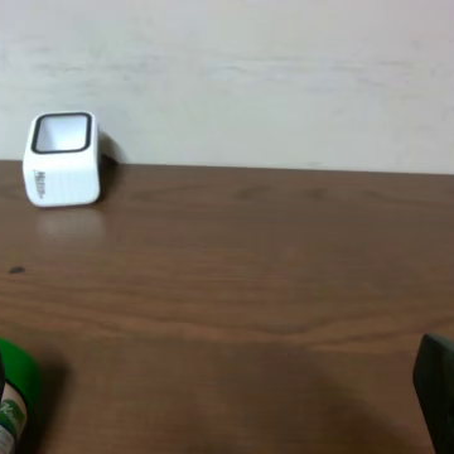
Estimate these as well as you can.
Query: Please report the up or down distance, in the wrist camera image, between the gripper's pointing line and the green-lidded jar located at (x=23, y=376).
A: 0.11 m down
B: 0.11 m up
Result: A
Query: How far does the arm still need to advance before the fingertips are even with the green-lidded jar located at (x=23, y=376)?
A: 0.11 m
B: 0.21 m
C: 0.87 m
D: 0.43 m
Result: A
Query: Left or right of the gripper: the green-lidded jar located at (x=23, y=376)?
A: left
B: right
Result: A
